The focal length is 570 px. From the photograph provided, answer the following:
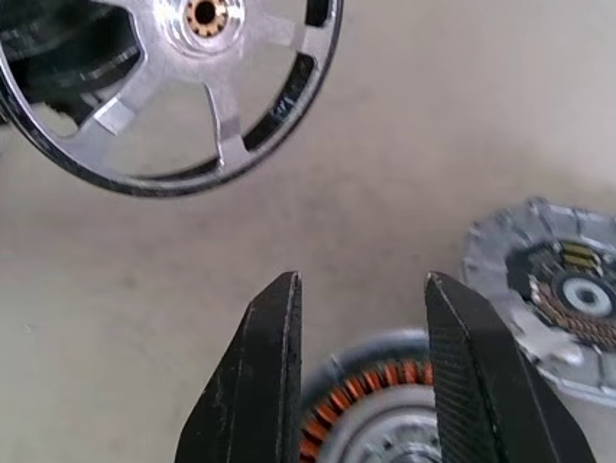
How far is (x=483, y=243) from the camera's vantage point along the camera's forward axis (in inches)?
7.83

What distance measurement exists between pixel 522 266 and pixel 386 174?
3.39 inches

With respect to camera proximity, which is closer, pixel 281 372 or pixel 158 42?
pixel 281 372

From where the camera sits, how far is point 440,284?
0.315ft

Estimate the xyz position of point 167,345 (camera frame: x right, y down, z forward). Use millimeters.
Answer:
(-56, 45, 226)

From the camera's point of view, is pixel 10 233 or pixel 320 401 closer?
pixel 320 401

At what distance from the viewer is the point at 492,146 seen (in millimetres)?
264

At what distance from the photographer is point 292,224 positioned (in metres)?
0.25

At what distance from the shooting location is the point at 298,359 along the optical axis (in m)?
0.08

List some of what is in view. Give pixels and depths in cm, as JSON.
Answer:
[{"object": "lid", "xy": [596, 298], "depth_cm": 18.9}]

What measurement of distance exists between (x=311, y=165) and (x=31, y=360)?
149 millimetres

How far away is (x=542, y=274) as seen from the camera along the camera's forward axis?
193 millimetres

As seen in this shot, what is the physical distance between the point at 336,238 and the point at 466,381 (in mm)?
169

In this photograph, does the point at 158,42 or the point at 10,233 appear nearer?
the point at 158,42

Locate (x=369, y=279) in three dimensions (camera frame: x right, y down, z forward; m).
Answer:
(0.024, 0.019, 0.228)

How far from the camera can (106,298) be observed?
24.5 cm

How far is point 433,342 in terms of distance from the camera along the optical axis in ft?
0.32
